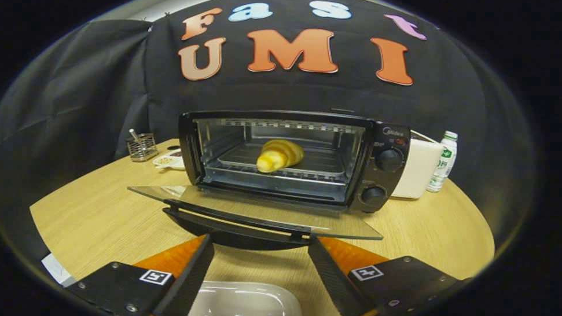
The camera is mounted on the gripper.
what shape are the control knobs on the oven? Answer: round
Next: the small white plate @ column 168, row 160 or the spot @ column 314, row 160, which is closer to the camera? Answer: the spot @ column 314, row 160
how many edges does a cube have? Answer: A cube has 12 edges.
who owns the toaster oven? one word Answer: Unknown
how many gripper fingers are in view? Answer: two
How far from the spot at pixel column 143, row 266 is the spot @ column 314, row 160? No need to be exact. Answer: approx. 341 mm
